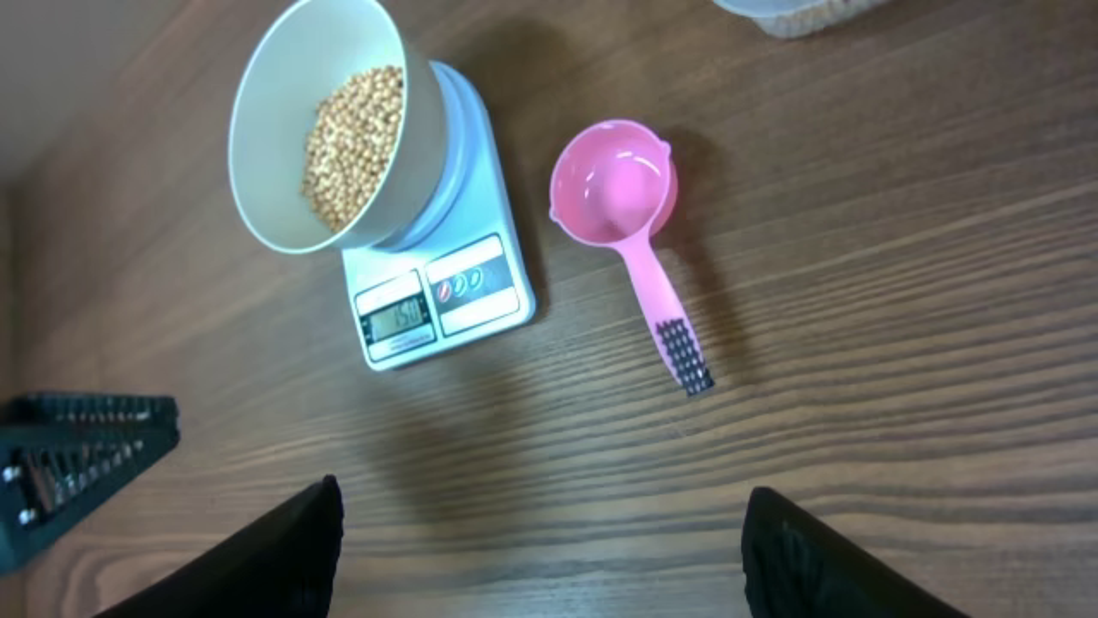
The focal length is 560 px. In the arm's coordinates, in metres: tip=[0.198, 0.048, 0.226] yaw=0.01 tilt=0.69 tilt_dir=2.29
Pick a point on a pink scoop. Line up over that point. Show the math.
Pink scoop: pixel (615, 181)
Where the gripper would land: (752, 402)
Gap right in the picture ≈ -0.077 m
Gap up in the picture ≈ 0.132 m
Picture right, in the arm's axes = (cos(yaw), sin(yaw)) = (cos(0.01), sin(0.01)) = (1.000, 0.010)
Picture up, in the arm's axes = (-sin(yaw), cos(yaw)) = (-0.010, 1.000)
Move = gap right * picture right + gap up * picture up = -0.077 * (1.000, 0.010) + 0.132 * (-0.010, 1.000) = (-0.078, 0.131) m
Goal = tip + move = (0.198, 0.048) + (-0.078, 0.131) = (0.120, 0.179) m
Distance to move = sqrt((-0.078)^2 + 0.131^2) = 0.152 m
Already lined up (within 0.02 m)? 0.152 >= 0.02, so no
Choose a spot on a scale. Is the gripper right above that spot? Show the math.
Scale: pixel (440, 292)
Where the gripper would land: (752, 402)
Gap right in the picture ≈ -0.205 m
Gap up in the picture ≈ 0.067 m
Picture right, in the arm's axes = (cos(yaw), sin(yaw)) = (cos(0.01), sin(0.01)) = (1.000, 0.010)
Picture up, in the arm's axes = (-sin(yaw), cos(yaw)) = (-0.010, 1.000)
Move = gap right * picture right + gap up * picture up = -0.205 * (1.000, 0.010) + 0.067 * (-0.010, 1.000) = (-0.206, 0.065) m
Goal = tip + move = (0.198, 0.048) + (-0.206, 0.065) = (-0.008, 0.113) m
Distance to move = sqrt((-0.206)^2 + 0.065^2) = 0.216 m
Lined up (within 0.02 m)? 0.216 >= 0.02, so no
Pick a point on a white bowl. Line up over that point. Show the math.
White bowl: pixel (333, 36)
Where the gripper would land: (752, 402)
Gap right in the picture ≈ -0.257 m
Gap up in the picture ≈ 0.241 m
Picture right, in the arm's axes = (cos(yaw), sin(yaw)) = (cos(0.01), sin(0.01)) = (1.000, 0.010)
Picture up, in the arm's axes = (-sin(yaw), cos(yaw)) = (-0.010, 1.000)
Move = gap right * picture right + gap up * picture up = -0.257 * (1.000, 0.010) + 0.241 * (-0.010, 1.000) = (-0.259, 0.238) m
Goal = tip + move = (0.198, 0.048) + (-0.259, 0.238) = (-0.061, 0.286) m
Distance to move = sqrt((-0.259)^2 + 0.238^2) = 0.352 m
Already lined up (within 0.02 m)? 0.352 >= 0.02, so no
